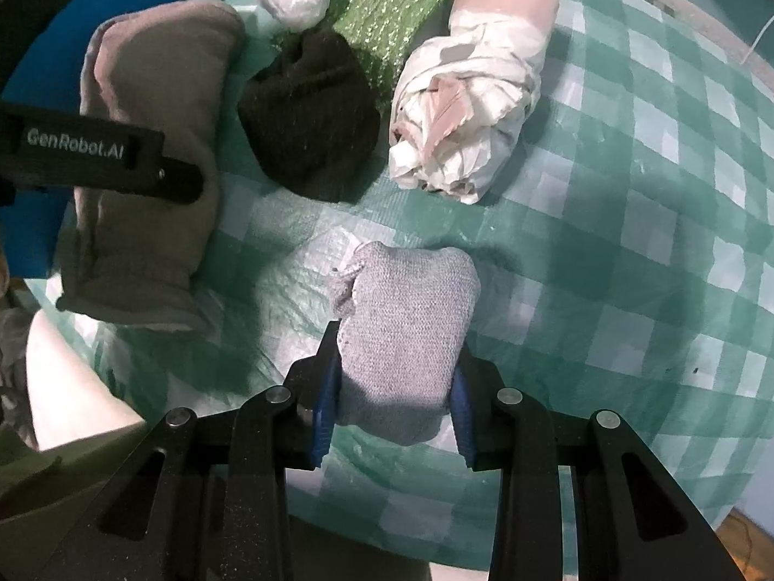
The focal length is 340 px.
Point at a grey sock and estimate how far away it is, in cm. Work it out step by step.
Pixel: (402, 307)
Edges: (341, 323), (457, 354)
Size in pixels = √((457 − 341)² + (354 − 323)²) = 120 px
True size ≈ 3.5 cm
Distance = focal length × true size / size in pixels = 340 × 3.5 / 120 = 9.9 cm
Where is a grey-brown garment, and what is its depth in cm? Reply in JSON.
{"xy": [187, 48], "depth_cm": 12.3}
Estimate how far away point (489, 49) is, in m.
0.099
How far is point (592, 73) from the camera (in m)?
0.139
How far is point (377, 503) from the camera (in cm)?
12.9
